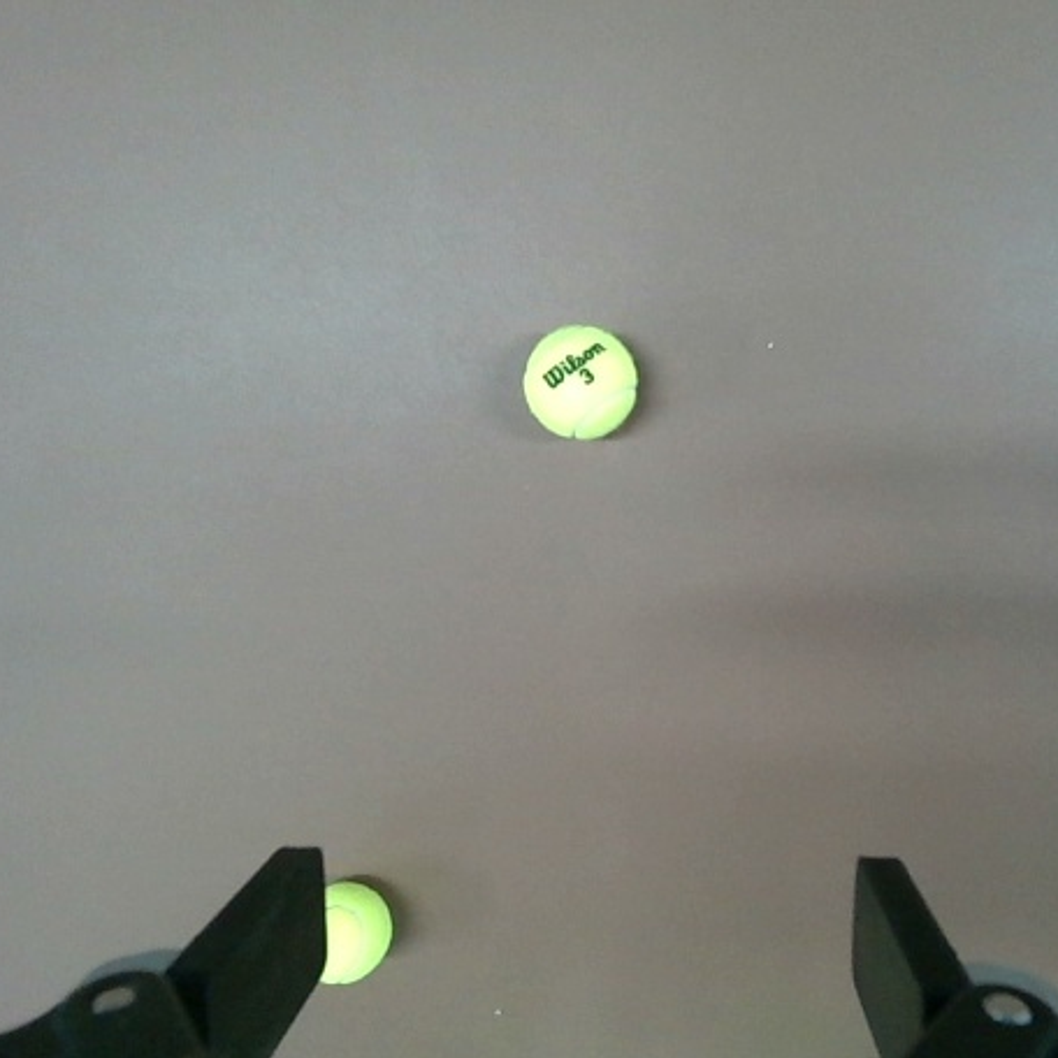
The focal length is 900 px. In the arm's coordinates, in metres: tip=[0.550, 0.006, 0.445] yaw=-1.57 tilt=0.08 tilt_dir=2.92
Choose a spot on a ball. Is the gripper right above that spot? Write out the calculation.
Ball: pixel (581, 381)
Spot straight below the gripper: (644, 547)
Offset right in the image ≈ -0.034 m
Offset up in the image ≈ 0.108 m
Image right, in the arm's axes = (cos(yaw), sin(yaw)) = (cos(-1.57), sin(-1.57)) = (0.001, -1.000)
Image up, in the arm's axes = (-sin(yaw), cos(yaw)) = (1.000, 0.001)
Move = offset right · image right + offset up · image up = -0.034 · (0.001, -1.000) + 0.108 · (1.000, 0.001) = (0.108, 0.034) m
Goal = tip + move = (0.550, 0.006) + (0.108, 0.034) = (0.658, 0.040) m
Distance to move = √(0.108² + 0.034²) = 0.113 m
Lined up (within 0.02 m)? 0.113 ≥ 0.02, so no
